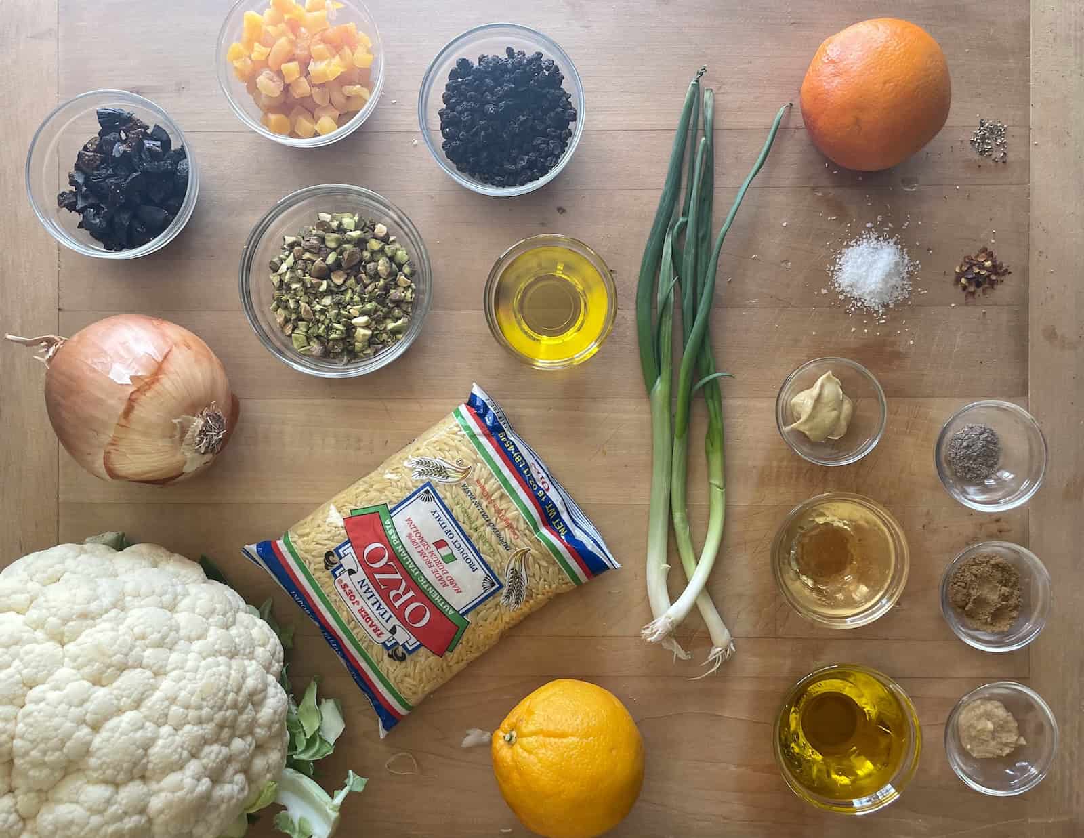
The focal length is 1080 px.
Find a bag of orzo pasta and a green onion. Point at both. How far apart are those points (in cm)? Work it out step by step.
Bag of orzo pasta: at (436, 554), depth ≈ 59.9 cm
Green onion: at (662, 358), depth ≈ 61.9 cm
Difference across the image ≈ 16.8 cm
Depth difference = 61.9 - 59.9 = 2.0 cm
Straight-line distance = √(difference across the image² + depth difference²) = √(16.8² + 2.0²) = 16.9 cm
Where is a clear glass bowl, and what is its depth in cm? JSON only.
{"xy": [296, 220], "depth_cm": 63.0}
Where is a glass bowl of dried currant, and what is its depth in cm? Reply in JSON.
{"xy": [502, 110], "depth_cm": 59.3}
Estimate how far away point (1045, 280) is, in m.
0.64
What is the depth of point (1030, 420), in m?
0.62
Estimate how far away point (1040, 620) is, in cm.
62.0
